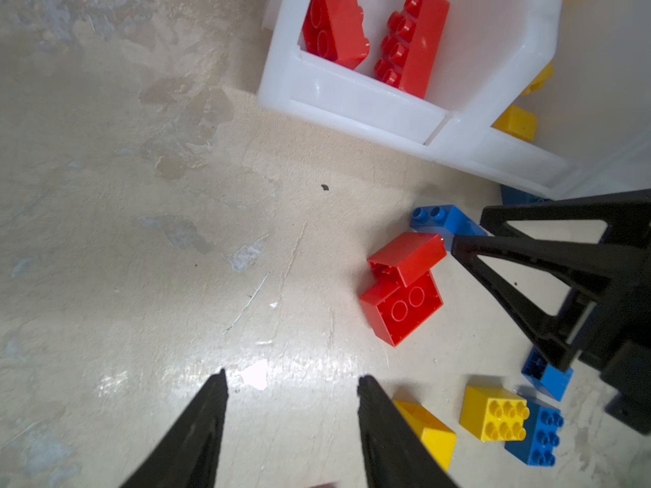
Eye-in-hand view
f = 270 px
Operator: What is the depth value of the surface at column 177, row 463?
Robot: 5.8 centimetres from the camera.
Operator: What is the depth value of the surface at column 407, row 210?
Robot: 21.3 centimetres from the camera.
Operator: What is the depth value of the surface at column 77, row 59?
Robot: 12.1 centimetres from the camera.
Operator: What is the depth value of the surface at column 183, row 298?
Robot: 14.8 centimetres from the camera.
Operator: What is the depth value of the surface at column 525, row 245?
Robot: 16.3 centimetres from the camera.
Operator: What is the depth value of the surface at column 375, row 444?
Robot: 8.0 centimetres from the camera.
